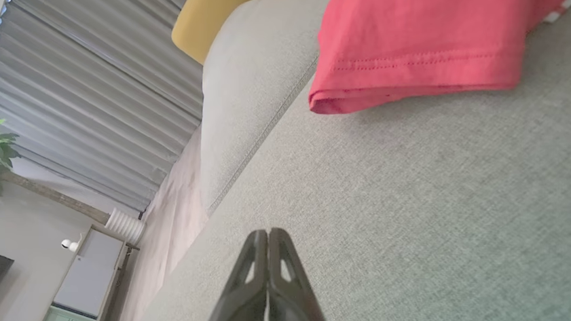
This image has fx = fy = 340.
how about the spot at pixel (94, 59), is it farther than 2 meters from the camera Yep
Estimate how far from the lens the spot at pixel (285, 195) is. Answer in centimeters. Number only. 28.6
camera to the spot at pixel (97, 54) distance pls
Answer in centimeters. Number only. 339.5
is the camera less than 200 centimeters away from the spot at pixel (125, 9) Nope
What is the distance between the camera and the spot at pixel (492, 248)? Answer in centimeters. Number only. 13.6
